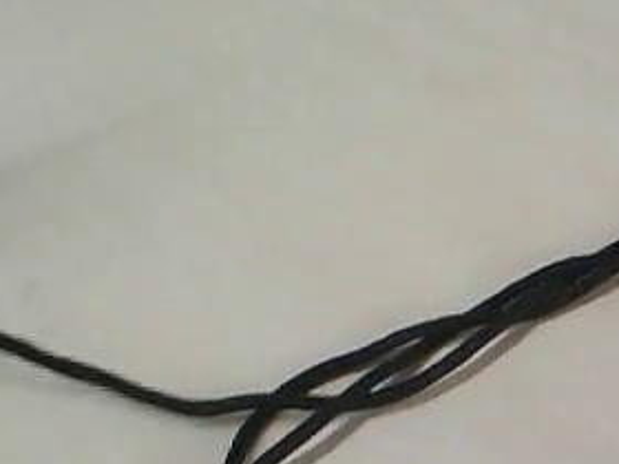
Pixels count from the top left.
For this image, determine the depth of the point at [401, 18].
Answer:
683 mm
Please determine how far apart the point at [341, 16] and the point at [160, 140] are.
Answer:
164 mm
how far away is the point at [12, 169] from the camera in this shot
Answer:
585 mm
How far away from the viewer does the point at [392, 186] sit?
Answer:
548 mm
